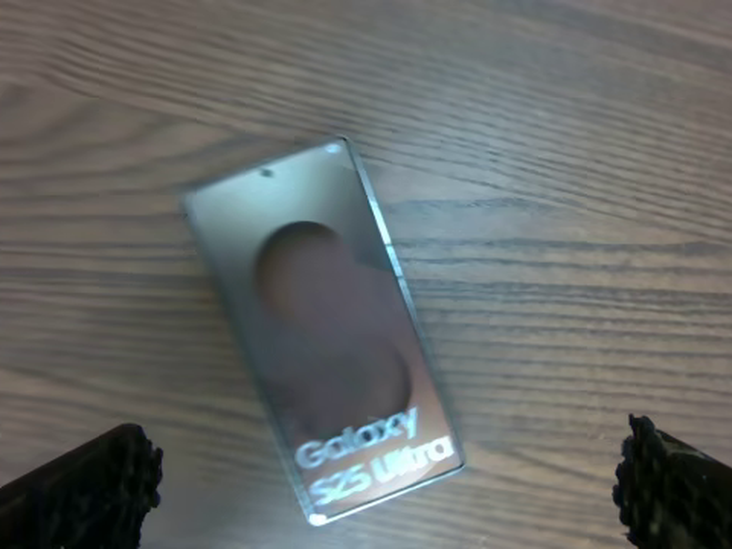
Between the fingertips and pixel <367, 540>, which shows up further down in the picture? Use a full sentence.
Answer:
In the picture, pixel <367, 540> appears further down.
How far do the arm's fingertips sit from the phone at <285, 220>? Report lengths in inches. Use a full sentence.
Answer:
The distance from the fingertips to the phone at <285, 220> is 5.5 inches.
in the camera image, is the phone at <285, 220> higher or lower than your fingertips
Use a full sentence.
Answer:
In the camera image, the phone at <285, 220> appears higher than the fingertips.
